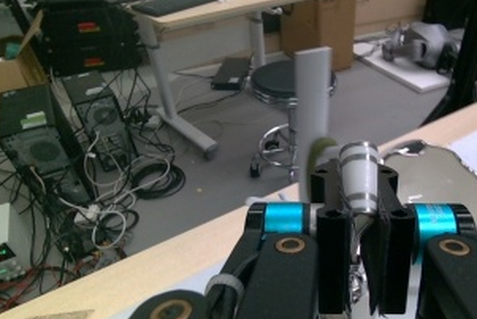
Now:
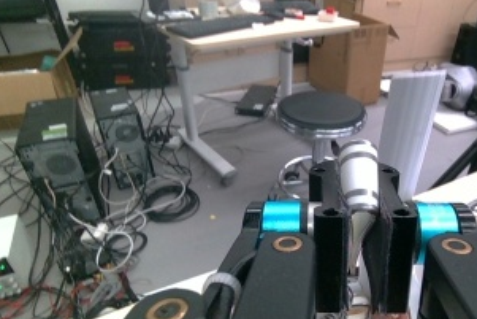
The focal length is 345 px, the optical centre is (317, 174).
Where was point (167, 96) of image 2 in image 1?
[141, 75]
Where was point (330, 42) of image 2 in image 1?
[300, 8]
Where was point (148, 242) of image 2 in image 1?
[139, 218]
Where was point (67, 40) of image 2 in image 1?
[28, 24]
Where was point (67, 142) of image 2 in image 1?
[47, 129]
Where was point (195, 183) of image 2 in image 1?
[179, 159]
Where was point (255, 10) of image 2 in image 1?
out of view
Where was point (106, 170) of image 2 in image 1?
[90, 154]
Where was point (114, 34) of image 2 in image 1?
[77, 15]
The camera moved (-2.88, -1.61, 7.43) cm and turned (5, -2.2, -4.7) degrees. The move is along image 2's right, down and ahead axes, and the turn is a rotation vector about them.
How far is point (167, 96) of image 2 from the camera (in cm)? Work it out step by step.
In image 1: (141, 75)
Lens distortion: small
Corrected for the turn = (141, 75) rotated by (-5, 2.2, 4.7) degrees = (168, 95)
Shift in x = 168 - 167 = 1 px, too small to triangulate
Depth ~ 233.7 cm
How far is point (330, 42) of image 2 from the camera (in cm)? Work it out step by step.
In image 1: (300, 8)
Lens distortion: small
Corrected for the turn = (300, 8) rotated by (-5, 2.2, 4.7) degrees = (326, 43)
Shift in x = 326 - 330 = -4 px, too small to triangulate
Depth ~ 227.6 cm
